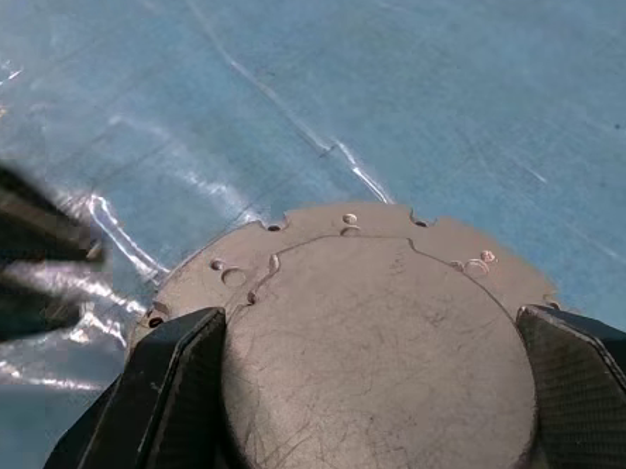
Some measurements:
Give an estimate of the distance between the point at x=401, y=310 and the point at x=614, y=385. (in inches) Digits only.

1.4

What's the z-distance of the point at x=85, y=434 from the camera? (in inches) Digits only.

2.5

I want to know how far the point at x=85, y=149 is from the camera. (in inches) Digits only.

7.1

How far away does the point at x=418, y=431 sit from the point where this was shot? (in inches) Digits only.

3.3

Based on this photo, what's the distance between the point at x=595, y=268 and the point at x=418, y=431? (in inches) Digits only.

3.4

